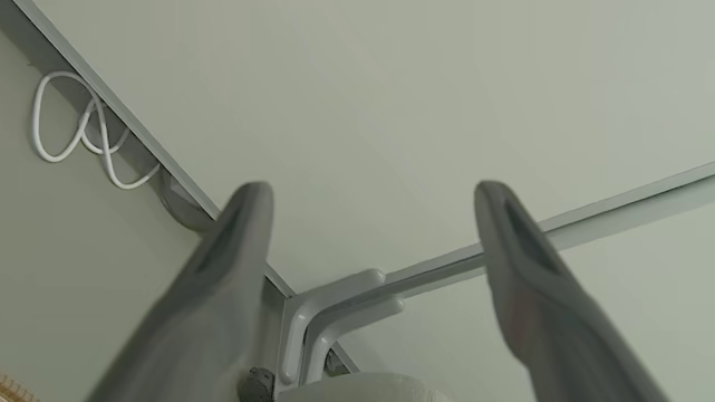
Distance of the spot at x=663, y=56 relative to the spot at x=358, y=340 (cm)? 73.9 centimeters.
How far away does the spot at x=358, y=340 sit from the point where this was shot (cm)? 109.7 centimeters.
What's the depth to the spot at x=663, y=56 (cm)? 67.9 centimeters.
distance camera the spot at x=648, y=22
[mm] 653 millimeters.
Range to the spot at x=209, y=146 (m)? 0.807 meters.
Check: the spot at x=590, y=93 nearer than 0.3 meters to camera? No.
